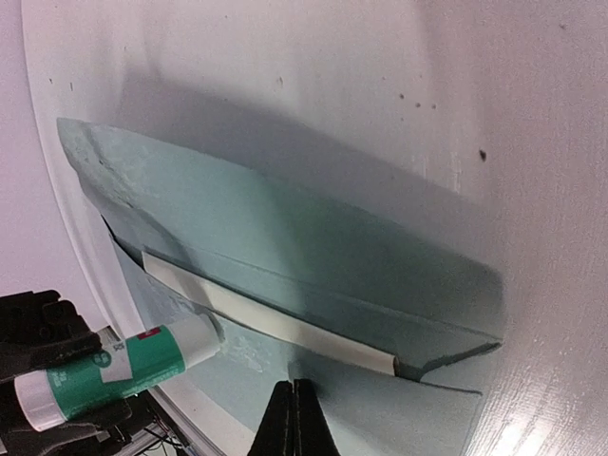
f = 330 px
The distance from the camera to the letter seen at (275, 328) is 9.0 centimeters.
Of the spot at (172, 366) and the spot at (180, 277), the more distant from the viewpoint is the spot at (180, 277).
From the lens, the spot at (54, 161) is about 33.5 centimeters away.
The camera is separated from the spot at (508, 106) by 3.3 centimeters.
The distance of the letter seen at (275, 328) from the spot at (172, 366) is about 4.3 centimeters.
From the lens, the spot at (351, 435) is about 8.9 centimeters away.
